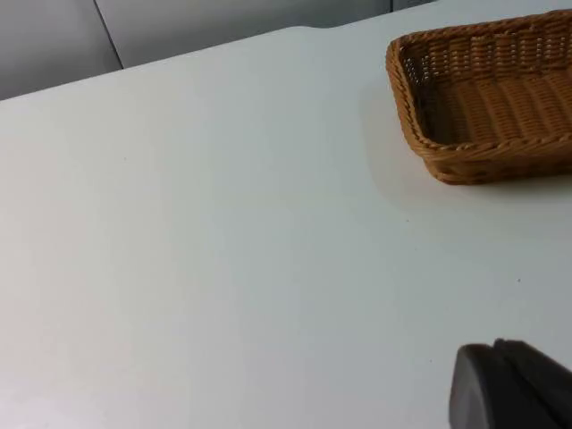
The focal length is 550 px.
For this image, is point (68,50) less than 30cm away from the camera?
No
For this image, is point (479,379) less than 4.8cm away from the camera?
No
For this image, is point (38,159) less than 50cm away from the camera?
No
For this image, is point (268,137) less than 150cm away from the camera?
Yes
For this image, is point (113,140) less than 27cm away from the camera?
No
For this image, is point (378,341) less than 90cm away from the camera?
Yes
